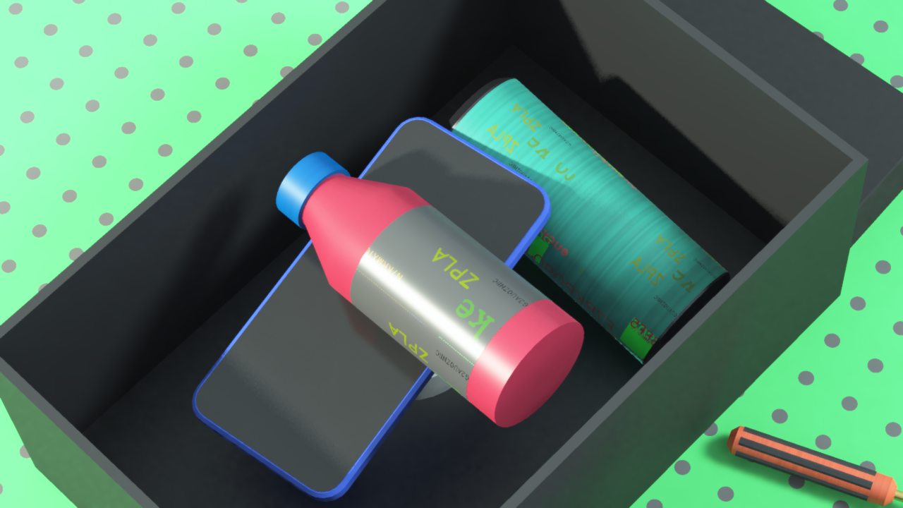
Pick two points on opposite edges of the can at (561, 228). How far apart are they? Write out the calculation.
Actual span: about 5.2 cm
Opposite edges: (532, 260), (616, 171)
Span in pixels = sqrt((616 - 532)^2 + (260 - 171)^2) = 122 px
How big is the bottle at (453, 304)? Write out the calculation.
Actual span: about 14.0 cm
Opposite edges: (290, 169), (556, 389)
Span in pixels = sqrt((556 - 290)^2 + (389 - 169)^2) = 345 px
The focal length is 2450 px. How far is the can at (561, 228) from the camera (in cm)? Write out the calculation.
Depth = focal length * actual span / span in pixels = 2450 * 5.2 / 122 = 104.4 cm
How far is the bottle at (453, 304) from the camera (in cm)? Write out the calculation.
Depth = focal length * actual span / span in pixels = 2450 * 14.0 / 345 = 99.4 cm
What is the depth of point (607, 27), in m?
1.06
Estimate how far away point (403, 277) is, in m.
0.95
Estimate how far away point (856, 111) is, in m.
1.08
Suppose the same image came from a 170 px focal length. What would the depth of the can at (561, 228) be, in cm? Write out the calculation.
Depth = focal length * actual span / span in pixels = 170 * 5.2 / 122 = 7.2 cm
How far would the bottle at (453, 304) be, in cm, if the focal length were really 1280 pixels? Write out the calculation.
Depth = focal length * actual span / span in pixels = 1280 * 14.0 / 345 = 51.9 cm
